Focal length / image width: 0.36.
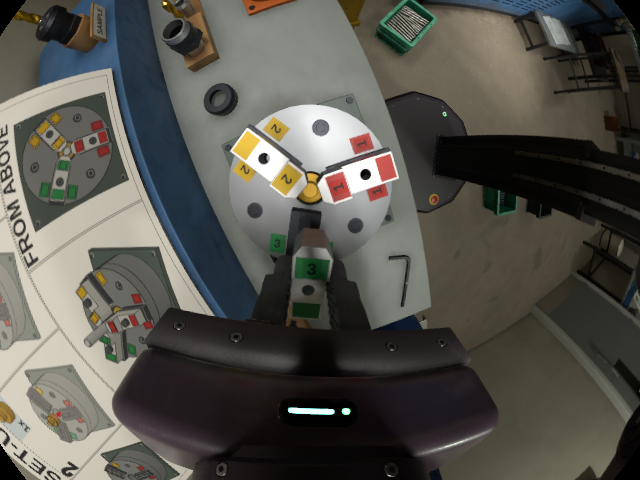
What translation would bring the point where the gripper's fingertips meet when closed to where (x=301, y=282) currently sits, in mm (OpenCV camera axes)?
(-5, 8, -8)

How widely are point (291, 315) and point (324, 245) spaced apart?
66 mm

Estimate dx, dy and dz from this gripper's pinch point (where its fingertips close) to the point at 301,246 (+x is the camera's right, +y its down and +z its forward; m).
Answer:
(-0.003, -0.017, -0.032)

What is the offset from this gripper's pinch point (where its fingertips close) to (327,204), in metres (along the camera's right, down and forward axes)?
(0.014, -0.055, 0.055)

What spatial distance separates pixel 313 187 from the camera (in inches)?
7.78

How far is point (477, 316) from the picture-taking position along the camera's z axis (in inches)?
59.31

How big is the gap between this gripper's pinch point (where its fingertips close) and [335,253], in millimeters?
77

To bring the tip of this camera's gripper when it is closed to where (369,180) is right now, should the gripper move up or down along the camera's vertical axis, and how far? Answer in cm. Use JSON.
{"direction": "up", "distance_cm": 6.9}

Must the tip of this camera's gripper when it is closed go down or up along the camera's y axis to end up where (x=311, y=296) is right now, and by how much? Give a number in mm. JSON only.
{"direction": "down", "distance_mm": 19}

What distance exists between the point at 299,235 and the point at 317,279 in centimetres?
3.5

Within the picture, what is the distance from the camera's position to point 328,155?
20.0cm

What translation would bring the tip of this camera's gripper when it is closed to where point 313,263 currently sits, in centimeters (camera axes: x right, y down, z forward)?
(0.3, -0.7, -2.9)

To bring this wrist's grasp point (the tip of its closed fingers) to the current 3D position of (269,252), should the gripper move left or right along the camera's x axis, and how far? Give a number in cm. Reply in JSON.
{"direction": "left", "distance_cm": 4.5}

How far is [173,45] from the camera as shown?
14.4cm

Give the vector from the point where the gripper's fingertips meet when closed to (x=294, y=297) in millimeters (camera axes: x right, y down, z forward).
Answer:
(-11, 20, -3)

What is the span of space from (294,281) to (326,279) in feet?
0.089

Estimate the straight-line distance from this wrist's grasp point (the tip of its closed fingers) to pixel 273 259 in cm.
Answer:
15.2

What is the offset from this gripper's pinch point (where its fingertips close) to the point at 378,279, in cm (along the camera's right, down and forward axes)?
(9.5, 3.8, 17.1)

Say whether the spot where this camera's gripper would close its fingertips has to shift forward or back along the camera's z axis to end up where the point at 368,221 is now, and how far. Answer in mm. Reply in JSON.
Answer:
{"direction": "forward", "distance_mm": 62}

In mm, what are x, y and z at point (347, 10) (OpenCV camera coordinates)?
(93, -775, 489)
